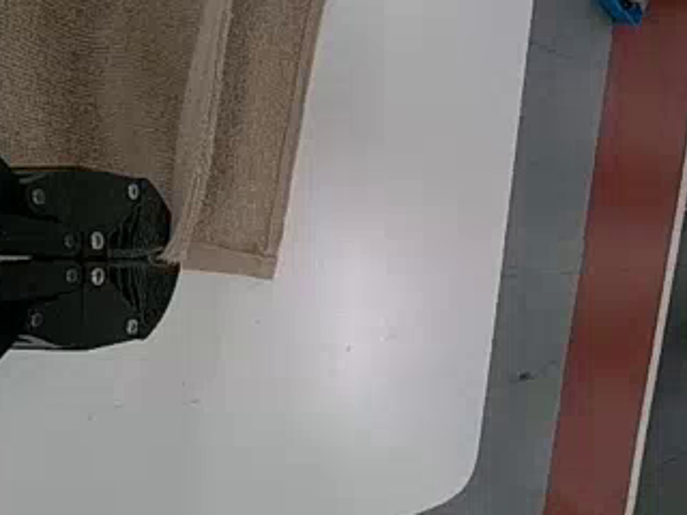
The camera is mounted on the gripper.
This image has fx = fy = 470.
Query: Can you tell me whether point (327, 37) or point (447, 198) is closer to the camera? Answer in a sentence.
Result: Of point (327, 37) and point (447, 198), the lower depth value goes to point (327, 37).
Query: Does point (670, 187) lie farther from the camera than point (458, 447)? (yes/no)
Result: yes
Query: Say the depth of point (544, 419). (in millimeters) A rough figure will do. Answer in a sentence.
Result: In this image, the depth of point (544, 419) is roughly 2020 millimeters.
